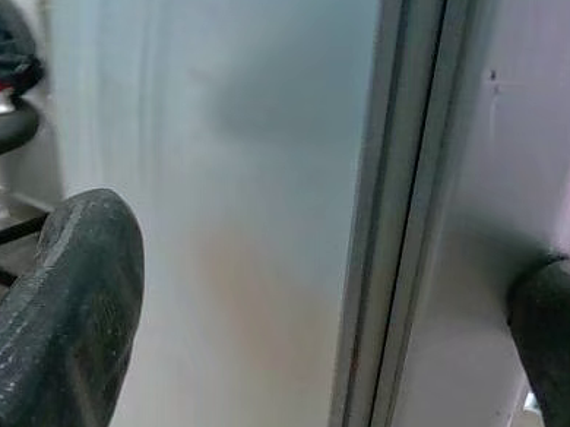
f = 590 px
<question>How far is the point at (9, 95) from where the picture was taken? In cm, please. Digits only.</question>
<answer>117.0</answer>
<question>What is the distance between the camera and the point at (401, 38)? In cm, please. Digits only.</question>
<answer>8.4</answer>
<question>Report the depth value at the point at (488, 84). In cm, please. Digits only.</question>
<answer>8.3</answer>
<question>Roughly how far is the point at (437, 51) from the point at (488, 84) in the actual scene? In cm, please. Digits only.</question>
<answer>0.8</answer>
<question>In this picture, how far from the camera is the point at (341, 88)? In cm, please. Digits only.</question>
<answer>9.2</answer>
